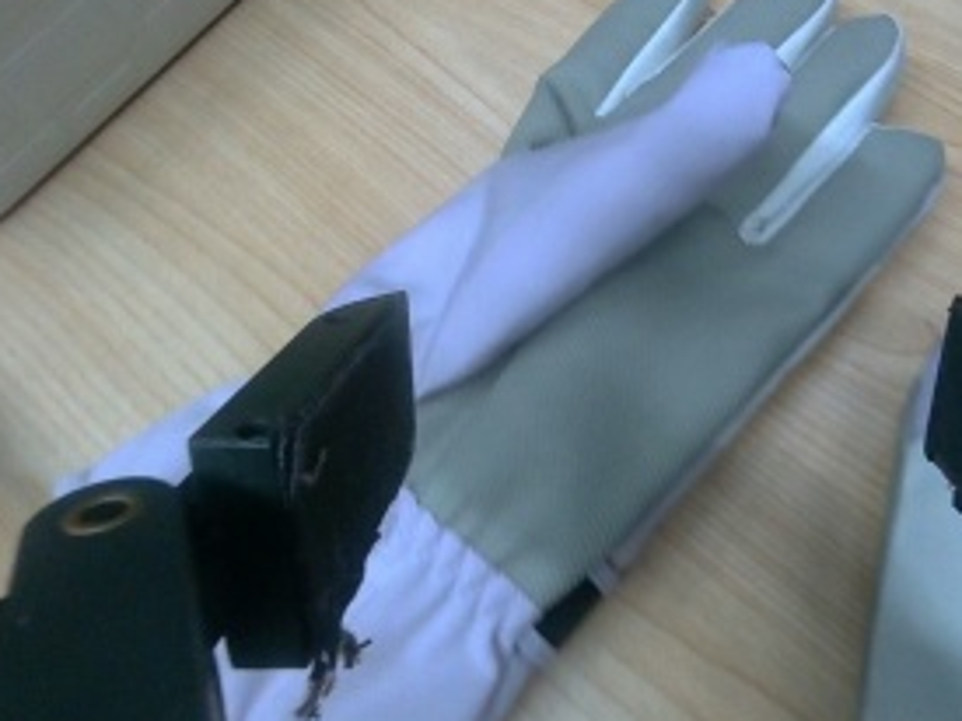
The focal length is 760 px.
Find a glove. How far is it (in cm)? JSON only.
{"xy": [578, 414], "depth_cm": 17.0}
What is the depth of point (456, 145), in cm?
24.4
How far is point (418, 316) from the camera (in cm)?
18.6
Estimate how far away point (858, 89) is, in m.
0.21
